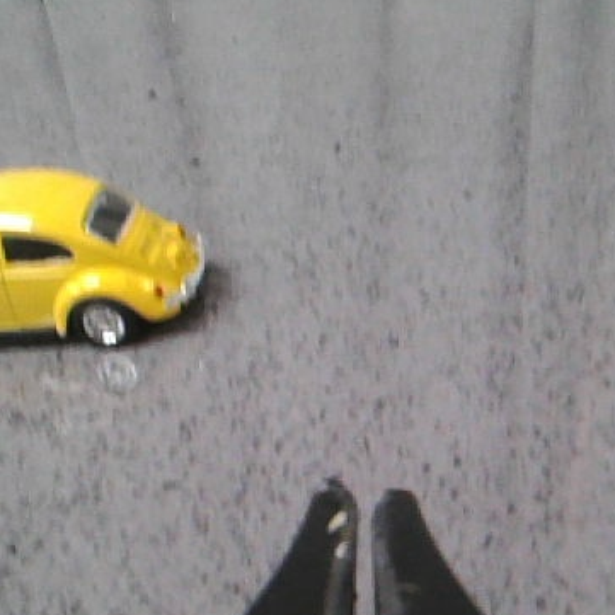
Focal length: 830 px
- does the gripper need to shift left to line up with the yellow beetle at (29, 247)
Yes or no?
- Yes
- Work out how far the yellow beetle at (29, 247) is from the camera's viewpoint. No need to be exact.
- 0.23 m
